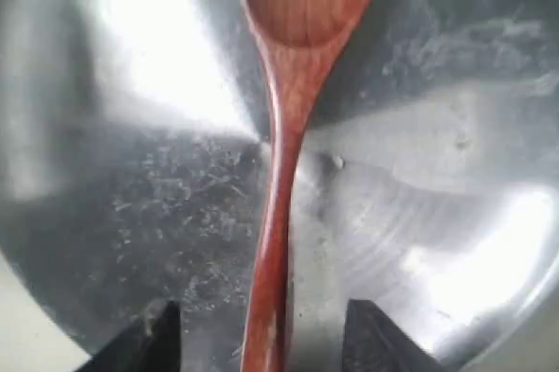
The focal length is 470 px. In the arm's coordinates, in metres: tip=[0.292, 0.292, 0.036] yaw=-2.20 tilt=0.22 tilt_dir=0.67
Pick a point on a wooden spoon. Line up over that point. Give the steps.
Wooden spoon: pixel (300, 35)
Where the gripper would land: (273, 307)
Offset right in the picture ≈ 0.003 m
Offset up in the picture ≈ 0.073 m
Picture right, in the arm's axes = (cos(yaw), sin(yaw)) = (cos(-2.20), sin(-2.20)) = (-0.589, -0.808)
Picture up, in the arm's axes = (-sin(yaw), cos(yaw)) = (0.808, -0.589)
Move = offset right · picture right + offset up · picture up = 0.003 · (-0.589, -0.808) + 0.073 · (0.808, -0.589) = (0.057, -0.045) m
Target = tip + move = (0.292, 0.292) + (0.057, -0.045) = (0.349, 0.247) m
Distance to move = √(0.057² + (-0.045)²) = 0.073 m
Already lined up (within 0.02 m)? 0.073 ≥ 0.02, so no
